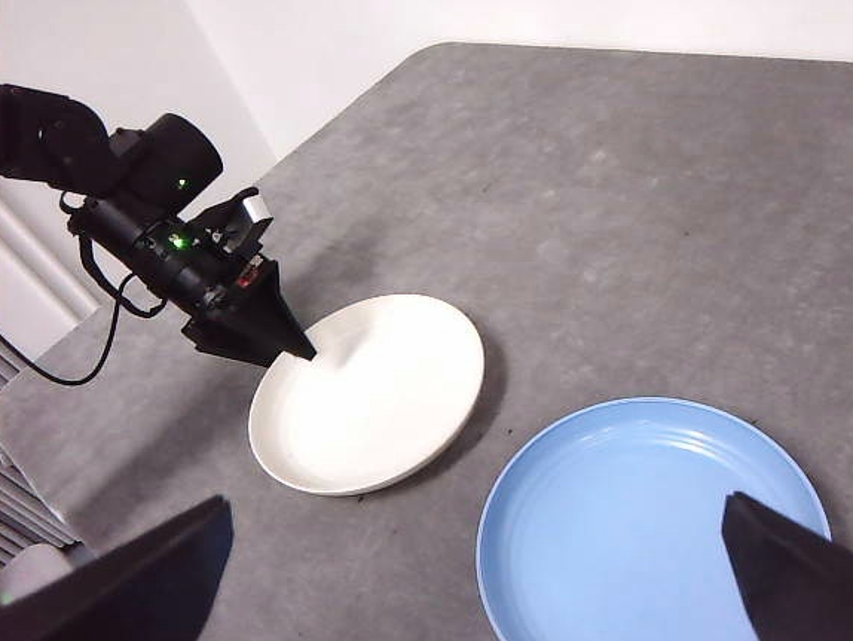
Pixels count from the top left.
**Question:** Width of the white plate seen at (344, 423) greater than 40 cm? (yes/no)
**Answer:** No.

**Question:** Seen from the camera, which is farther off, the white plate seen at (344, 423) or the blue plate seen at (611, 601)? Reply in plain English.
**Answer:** Of the pair the white plate seen at (344, 423) and the blue plate seen at (611, 601), the one farther out is the white plate.

